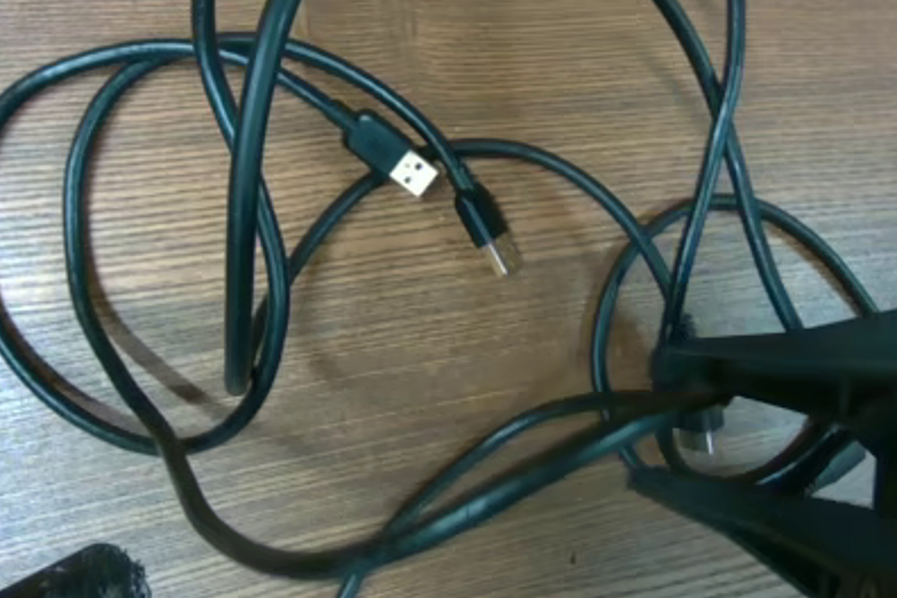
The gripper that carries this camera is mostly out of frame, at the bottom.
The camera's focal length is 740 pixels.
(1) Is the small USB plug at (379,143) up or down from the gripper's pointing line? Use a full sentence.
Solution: In the tool frame, the vertical direction toward the small USB plug at (379,143) is up.
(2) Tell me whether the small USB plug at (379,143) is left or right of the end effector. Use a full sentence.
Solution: The lateral correction needed for the small USB plug at (379,143) is to the left.
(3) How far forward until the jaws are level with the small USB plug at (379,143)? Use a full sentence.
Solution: Moving straight along its axis, the tool tip reaches the level of the small USB plug at (379,143) after 6.7 inches.
